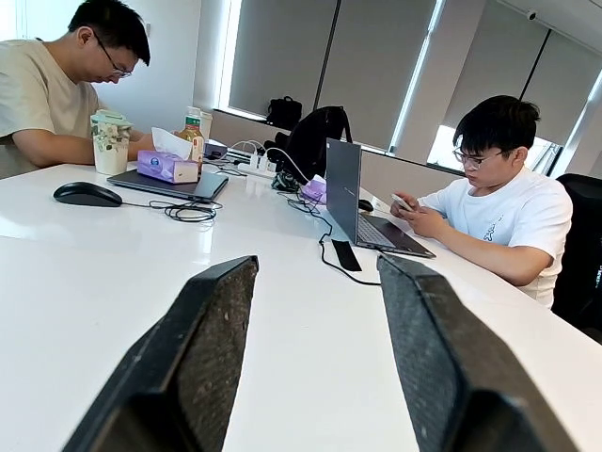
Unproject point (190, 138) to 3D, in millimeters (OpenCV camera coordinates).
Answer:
(-344, -304, 822)

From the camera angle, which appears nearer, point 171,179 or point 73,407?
point 73,407

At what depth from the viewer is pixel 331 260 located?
0.59 metres

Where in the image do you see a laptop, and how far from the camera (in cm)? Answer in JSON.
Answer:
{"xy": [349, 198], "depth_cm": 70.5}

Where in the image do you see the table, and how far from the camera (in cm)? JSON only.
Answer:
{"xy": [85, 274], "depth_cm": 35.5}

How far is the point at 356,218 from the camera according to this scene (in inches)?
26.64

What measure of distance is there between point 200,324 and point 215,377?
0.050 ft

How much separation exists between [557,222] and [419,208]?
14.03 inches

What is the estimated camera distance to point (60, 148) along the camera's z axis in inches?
28.40

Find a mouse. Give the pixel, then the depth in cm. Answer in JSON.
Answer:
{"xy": [86, 195], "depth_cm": 53.8}

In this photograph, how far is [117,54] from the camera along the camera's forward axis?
33.42 inches

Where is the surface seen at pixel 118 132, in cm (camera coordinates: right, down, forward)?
(-47.4, -27.9, 71.0)

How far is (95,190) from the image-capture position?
1.799 feet

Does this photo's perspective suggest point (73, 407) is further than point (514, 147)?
No

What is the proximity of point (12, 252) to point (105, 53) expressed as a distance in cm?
77.9

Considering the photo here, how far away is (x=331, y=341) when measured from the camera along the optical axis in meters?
0.35

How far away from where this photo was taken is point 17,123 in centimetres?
68.1

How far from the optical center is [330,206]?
88.4 centimetres

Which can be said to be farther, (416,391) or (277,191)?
(277,191)

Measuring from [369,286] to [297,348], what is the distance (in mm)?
233
